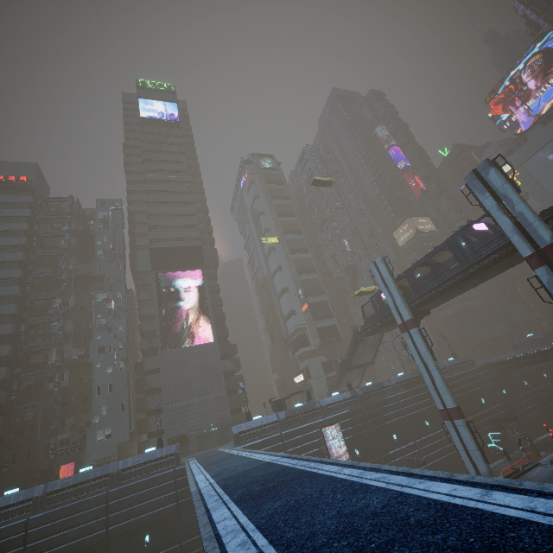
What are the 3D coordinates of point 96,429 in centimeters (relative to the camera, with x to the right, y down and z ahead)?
(-2478, 2098, 3803)

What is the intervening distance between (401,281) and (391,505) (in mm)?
75254

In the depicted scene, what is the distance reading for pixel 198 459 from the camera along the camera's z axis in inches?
1139

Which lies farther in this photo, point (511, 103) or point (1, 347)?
point (511, 103)

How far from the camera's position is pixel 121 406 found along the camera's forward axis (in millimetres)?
40219

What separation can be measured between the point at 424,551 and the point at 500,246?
25.2 metres

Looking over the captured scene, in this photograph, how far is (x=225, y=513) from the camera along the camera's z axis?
7832 millimetres

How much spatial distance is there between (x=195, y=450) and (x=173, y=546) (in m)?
13.3

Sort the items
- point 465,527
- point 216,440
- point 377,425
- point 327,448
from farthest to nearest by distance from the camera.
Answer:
point 216,440 → point 377,425 → point 327,448 → point 465,527

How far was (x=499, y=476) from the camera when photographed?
3441cm

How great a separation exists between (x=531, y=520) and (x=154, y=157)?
69.8 meters

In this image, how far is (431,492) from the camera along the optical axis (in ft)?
17.3

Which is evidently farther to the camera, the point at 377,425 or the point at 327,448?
the point at 377,425

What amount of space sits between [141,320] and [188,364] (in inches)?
489

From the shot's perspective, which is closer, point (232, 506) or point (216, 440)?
point (232, 506)

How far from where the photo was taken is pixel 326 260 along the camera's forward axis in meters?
79.2

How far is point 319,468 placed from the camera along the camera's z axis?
9680mm

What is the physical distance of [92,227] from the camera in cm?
5250

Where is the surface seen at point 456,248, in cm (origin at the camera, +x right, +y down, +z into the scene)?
(1679, -262, 2577)

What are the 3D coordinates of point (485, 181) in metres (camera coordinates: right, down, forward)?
(16.56, -7.58, 21.94)

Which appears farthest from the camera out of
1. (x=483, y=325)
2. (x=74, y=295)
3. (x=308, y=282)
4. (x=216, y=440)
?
(x=483, y=325)

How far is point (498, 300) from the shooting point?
3004 inches

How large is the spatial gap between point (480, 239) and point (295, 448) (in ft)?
101
